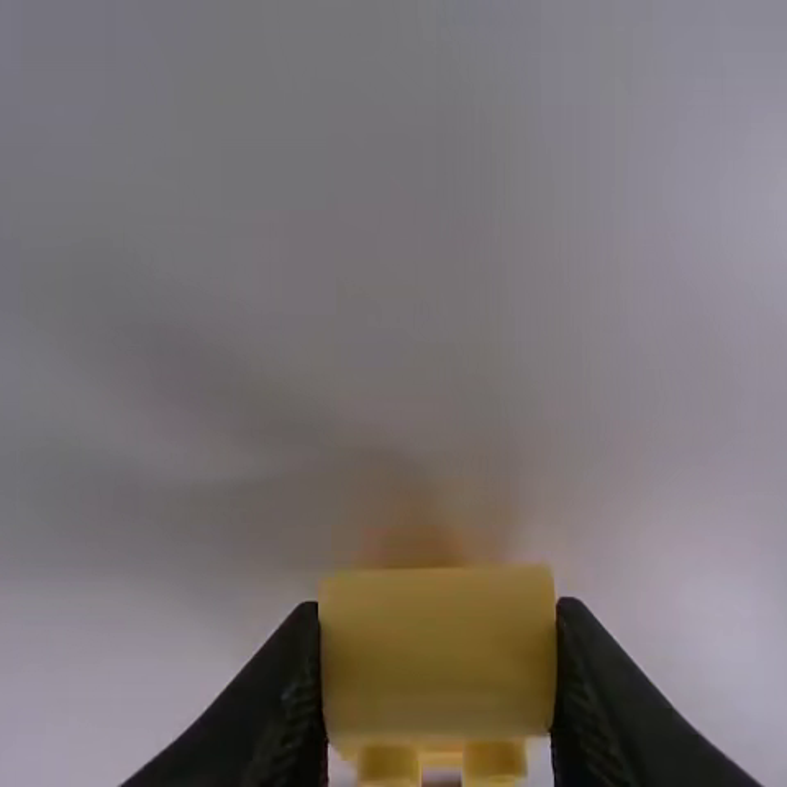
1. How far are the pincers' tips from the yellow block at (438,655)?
0.4 inches
